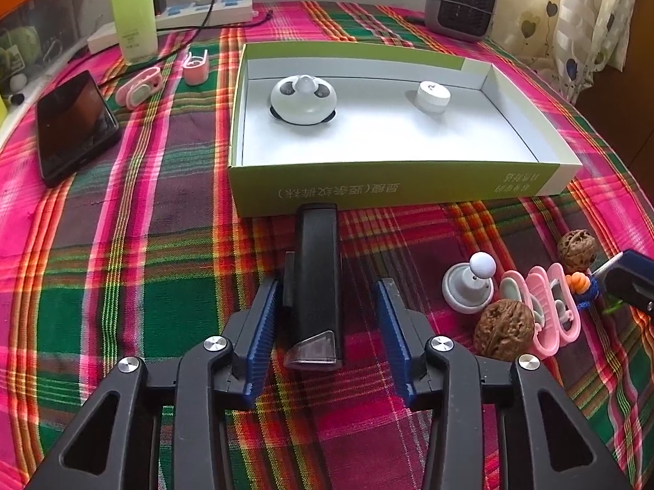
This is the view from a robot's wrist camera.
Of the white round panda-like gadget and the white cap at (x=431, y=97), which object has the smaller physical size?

The white cap.

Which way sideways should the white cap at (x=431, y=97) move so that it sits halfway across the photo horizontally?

Left.

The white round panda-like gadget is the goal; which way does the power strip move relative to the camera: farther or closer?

Closer.

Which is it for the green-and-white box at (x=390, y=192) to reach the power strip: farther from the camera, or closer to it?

Farther.

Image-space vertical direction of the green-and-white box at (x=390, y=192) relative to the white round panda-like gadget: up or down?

Down.

